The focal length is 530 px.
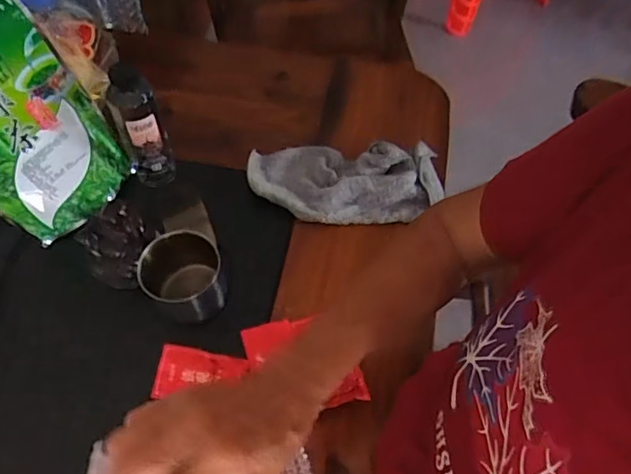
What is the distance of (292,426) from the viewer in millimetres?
305

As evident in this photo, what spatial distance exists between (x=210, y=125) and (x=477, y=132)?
4.798 ft

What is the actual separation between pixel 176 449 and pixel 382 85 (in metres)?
0.669

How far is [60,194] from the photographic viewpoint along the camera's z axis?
0.649 metres

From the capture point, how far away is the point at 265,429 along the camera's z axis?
11.54 inches

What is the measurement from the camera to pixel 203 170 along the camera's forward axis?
0.732 metres

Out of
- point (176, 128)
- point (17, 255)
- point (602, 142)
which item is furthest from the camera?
point (176, 128)

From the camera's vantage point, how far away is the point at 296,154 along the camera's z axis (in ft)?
2.340

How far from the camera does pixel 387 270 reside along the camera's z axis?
1.258ft

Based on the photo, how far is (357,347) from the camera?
34.9 cm

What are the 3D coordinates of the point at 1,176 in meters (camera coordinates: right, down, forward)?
(-0.364, -0.070, 0.615)

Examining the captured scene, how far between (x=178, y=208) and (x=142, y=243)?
0.310 ft

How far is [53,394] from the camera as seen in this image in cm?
58.4

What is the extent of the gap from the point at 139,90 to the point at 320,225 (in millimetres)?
265

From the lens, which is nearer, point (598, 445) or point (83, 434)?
point (598, 445)

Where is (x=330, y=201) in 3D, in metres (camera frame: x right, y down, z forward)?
(0.020, -0.045, 0.674)

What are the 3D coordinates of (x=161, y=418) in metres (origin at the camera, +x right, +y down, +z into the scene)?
(-0.085, 0.100, 0.293)

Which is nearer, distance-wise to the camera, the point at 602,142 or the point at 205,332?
the point at 602,142

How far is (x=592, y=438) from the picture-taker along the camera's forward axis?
0.244 m

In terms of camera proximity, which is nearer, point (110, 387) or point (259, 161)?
point (110, 387)

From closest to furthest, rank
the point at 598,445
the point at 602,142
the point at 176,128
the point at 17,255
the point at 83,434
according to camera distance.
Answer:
1. the point at 598,445
2. the point at 602,142
3. the point at 83,434
4. the point at 17,255
5. the point at 176,128

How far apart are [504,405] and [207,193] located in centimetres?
49.8

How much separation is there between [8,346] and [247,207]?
1.043 feet
